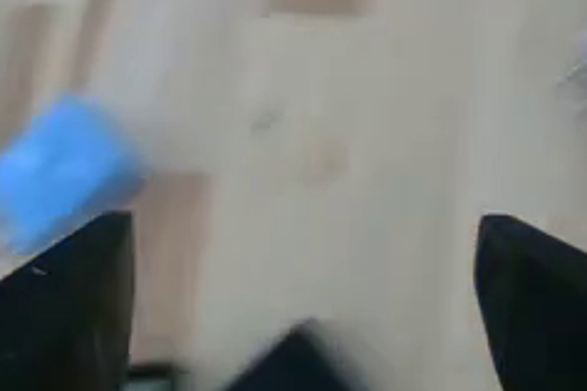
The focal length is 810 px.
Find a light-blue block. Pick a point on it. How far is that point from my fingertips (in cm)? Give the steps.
Where the fingertips would meet: at (310, 250), depth ≈ 10.9 cm
Light-blue block: at (63, 176), depth ≈ 32.4 cm
Ahead = object depth − fingertip depth = 32.4 − 10.9 = 21.5 cm
Right of the fingertips ≈ -7.9 cm
Down from the fingertips ≈ 0.7 cm
Distance = √(ahead² + right² + down²) = √(21.5² + (-7.9)² + 0.7²) = 22.9 cm
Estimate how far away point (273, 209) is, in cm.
32.0
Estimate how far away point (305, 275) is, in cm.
30.7
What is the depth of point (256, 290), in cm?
31.1
